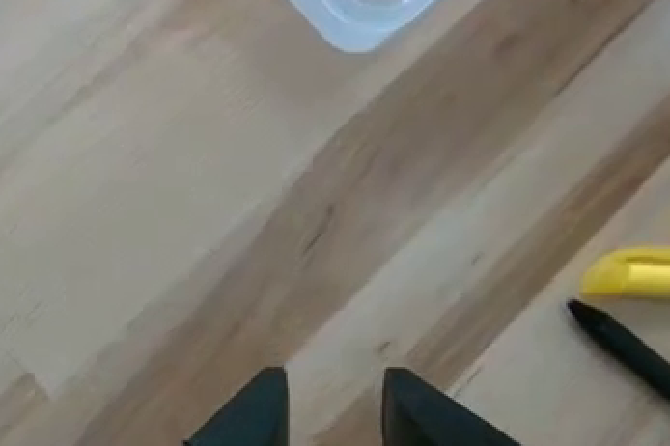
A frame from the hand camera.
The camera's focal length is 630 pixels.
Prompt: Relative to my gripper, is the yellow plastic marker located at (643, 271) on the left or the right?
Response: right

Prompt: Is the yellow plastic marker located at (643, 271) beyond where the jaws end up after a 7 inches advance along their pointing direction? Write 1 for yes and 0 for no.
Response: 0

